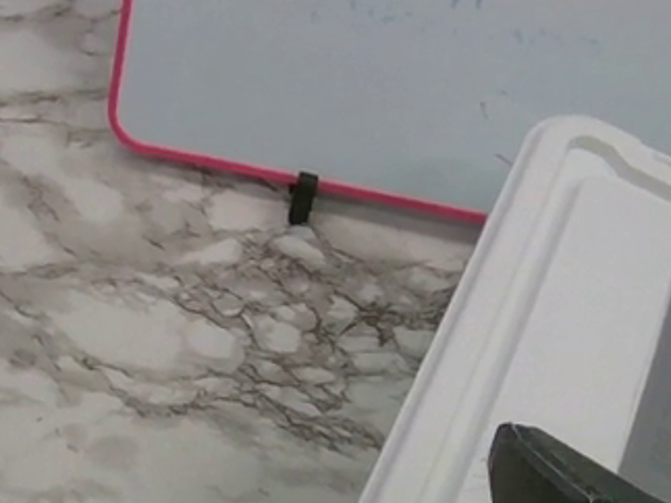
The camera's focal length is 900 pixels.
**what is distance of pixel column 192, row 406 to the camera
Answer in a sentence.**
Pixel column 192, row 406 lies at roughly 51.8 centimeters from the camera.

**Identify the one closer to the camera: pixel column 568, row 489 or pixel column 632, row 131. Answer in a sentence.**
Between pixel column 568, row 489 and pixel column 632, row 131, the one that comes first in depth is pixel column 568, row 489.

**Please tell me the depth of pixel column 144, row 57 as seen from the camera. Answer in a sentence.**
The range from the camera to pixel column 144, row 57 is 57.4 centimeters.

